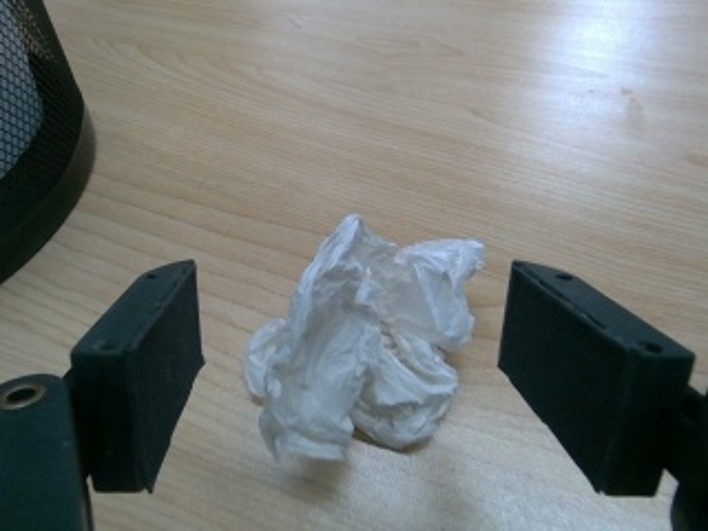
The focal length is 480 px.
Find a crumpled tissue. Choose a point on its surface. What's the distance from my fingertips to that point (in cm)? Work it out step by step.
Where the fingertips would meet: pixel (347, 293), depth ≈ 11.2 cm
Crumpled tissue: pixel (366, 337), depth ≈ 13.1 cm
Forward = object depth - fingertip depth = 13.1 - 11.2 = 1.9 cm
Right of the fingertips ≈ 0.7 cm
Down from the fingertips ≈ 1.3 cm
Total distance = √(forward² + right² + down²) = √(1.9² + 0.7² + 1.3²) = 2.4 cm
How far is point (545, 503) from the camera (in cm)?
12.6
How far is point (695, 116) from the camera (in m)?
0.216
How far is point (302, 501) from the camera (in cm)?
13.0
